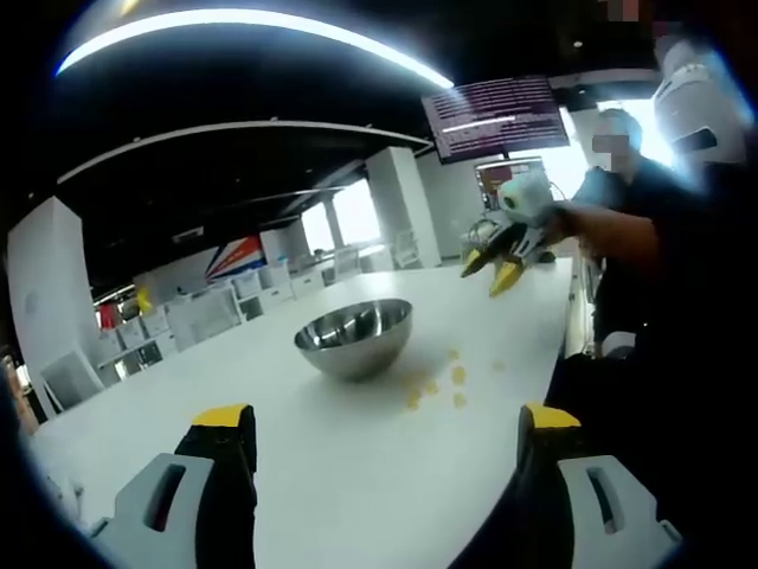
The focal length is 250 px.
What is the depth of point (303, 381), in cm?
41.9
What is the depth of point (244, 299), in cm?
222.0
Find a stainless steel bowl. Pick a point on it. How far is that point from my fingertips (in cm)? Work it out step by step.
Where the fingertips would meet: at (381, 386), depth: about 12.4 cm
Stainless steel bowl: at (370, 349), depth: about 31.9 cm
Ahead = object depth - fingertip depth = 31.9 - 12.4 = 19.5 cm
Right of the fingertips: about -1.9 cm
Down from the fingertips: about 2.6 cm
Straight-line distance = sqrt(ahead^2 + right^2 + down^2) = sqrt(19.5^2 + (-1.9)^2 + 2.6^2) = 19.8 cm
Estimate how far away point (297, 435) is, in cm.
27.4
